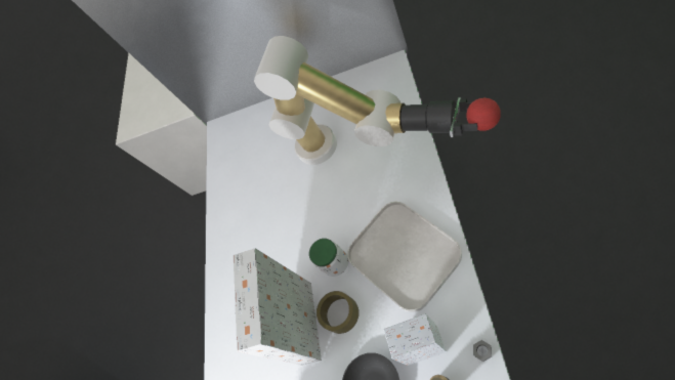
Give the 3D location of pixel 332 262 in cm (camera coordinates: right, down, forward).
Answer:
(-1.2, 18.3, 109.4)

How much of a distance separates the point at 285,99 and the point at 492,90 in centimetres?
125.7

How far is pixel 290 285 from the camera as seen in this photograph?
104.7 centimetres

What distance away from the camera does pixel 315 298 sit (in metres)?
1.158

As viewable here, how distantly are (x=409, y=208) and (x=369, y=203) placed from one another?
12.6 cm

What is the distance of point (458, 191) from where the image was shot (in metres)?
1.811

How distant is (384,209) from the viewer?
3.912 ft

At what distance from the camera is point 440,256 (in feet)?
3.551

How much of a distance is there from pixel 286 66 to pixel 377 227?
483 mm

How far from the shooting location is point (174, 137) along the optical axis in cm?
191.9

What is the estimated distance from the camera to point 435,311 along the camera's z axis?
3.384 feet

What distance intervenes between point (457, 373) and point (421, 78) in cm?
153.9

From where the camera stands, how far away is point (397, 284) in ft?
3.581

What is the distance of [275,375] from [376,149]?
2.218 feet

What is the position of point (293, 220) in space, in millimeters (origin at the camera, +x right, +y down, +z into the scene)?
(-128, 91, 1291)

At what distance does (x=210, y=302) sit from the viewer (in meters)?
1.268

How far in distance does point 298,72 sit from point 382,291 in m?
0.570

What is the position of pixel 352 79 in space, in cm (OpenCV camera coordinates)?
(5.3, -37.2, 145.7)
